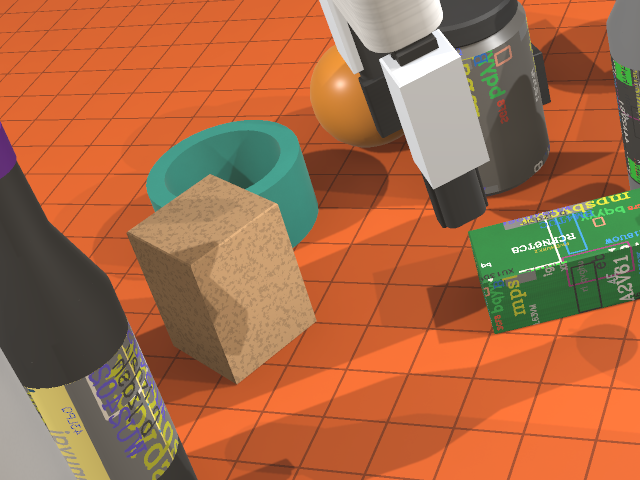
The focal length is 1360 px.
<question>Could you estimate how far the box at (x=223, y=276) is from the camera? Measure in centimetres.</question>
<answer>It's 72.1 cm away.</answer>
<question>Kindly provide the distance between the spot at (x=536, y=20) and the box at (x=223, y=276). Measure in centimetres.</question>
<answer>39.1 cm</answer>
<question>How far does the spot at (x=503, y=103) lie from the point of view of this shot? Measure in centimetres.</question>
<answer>Estimated at 79.4 cm.</answer>
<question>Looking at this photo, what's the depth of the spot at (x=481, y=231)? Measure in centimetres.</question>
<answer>Roughly 74.6 cm.</answer>
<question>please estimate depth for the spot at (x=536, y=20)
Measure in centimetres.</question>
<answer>Approximately 99.6 cm.</answer>
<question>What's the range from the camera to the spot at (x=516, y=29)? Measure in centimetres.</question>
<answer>It's about 78.3 cm away.</answer>
